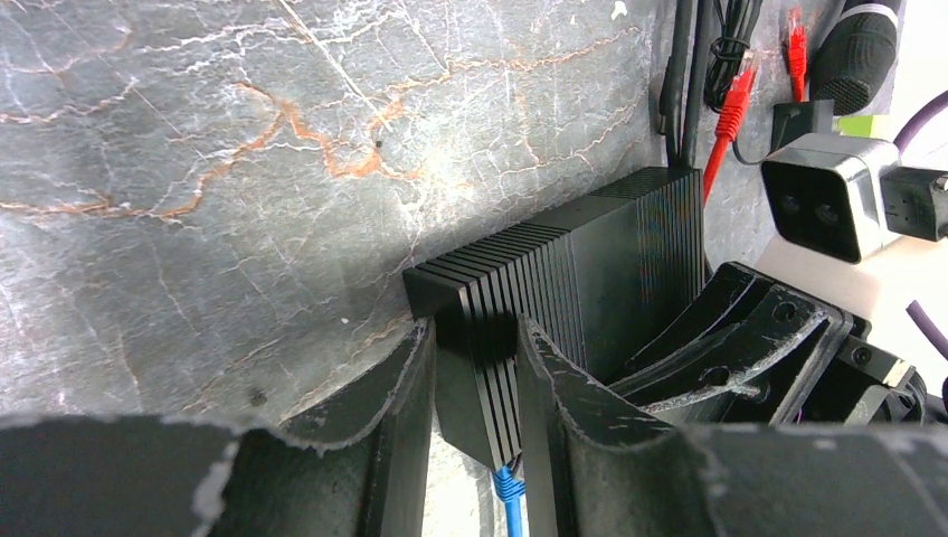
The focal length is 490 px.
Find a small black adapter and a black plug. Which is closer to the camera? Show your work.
Small black adapter: at (800, 118), depth: about 30.5 cm
Black plug: at (913, 187), depth: about 15.9 cm
Depths: 15.9 < 30.5
Closer: black plug
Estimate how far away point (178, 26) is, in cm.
10.4
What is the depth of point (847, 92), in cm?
31.7
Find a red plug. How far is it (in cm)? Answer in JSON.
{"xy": [741, 86], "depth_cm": 23.1}
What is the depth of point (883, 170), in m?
0.164
